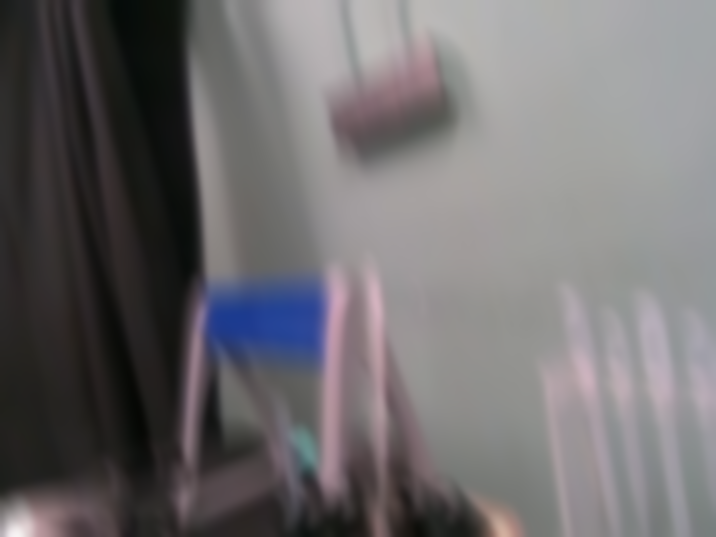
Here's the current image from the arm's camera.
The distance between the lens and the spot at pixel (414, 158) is 84 cm.
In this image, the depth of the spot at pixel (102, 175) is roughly 95 cm.
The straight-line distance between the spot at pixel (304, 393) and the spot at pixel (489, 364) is 55 cm.
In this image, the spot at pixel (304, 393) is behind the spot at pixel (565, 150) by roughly 55 cm.
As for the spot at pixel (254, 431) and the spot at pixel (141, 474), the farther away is the spot at pixel (254, 431).
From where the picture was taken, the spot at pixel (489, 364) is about 79 cm away.
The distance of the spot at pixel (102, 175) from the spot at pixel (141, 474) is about 68 cm.
